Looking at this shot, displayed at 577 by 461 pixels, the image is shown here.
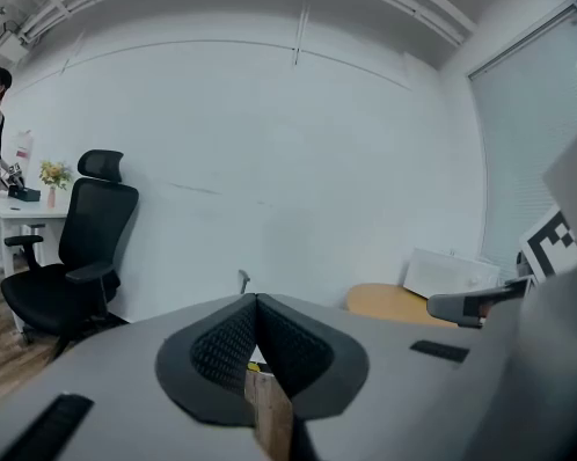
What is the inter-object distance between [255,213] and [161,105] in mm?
841

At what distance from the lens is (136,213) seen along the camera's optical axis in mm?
729

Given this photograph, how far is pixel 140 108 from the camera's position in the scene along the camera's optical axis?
2.124 ft

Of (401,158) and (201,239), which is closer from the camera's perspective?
(201,239)

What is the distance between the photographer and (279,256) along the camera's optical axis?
895 mm

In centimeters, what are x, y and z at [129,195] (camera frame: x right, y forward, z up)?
(-81.3, 66.3, 16.5)

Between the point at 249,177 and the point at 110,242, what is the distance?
796 millimetres

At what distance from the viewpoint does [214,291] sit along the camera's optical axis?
2.809 feet

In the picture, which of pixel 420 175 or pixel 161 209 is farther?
pixel 420 175

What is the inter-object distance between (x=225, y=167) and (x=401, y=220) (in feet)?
3.493

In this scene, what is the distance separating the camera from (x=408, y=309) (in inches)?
30.16

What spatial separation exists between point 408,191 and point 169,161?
1409mm

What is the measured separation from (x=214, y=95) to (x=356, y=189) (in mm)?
943

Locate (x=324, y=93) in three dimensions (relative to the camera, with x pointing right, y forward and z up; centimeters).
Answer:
(24.2, 84.6, 79.1)

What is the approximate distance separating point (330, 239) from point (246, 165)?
58.4 cm

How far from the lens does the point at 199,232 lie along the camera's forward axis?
81.1 centimetres

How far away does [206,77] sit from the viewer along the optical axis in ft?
2.307

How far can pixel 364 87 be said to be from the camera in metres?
0.890

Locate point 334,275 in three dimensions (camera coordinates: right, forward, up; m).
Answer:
(0.252, 0.962, -0.246)

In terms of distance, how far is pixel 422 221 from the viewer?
1.044 meters
